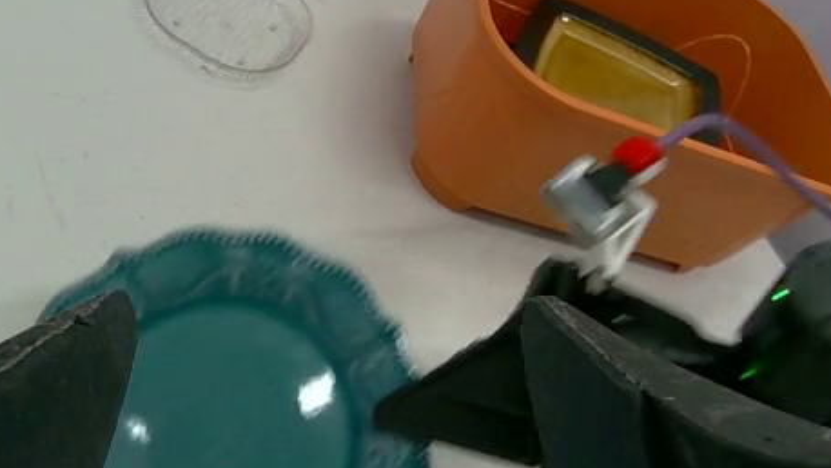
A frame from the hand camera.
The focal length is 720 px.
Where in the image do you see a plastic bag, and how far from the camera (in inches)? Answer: There isn't a plastic bag in this view.
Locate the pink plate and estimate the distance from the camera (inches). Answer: I can't spot any pink plate.
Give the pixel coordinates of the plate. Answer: (222, 450)
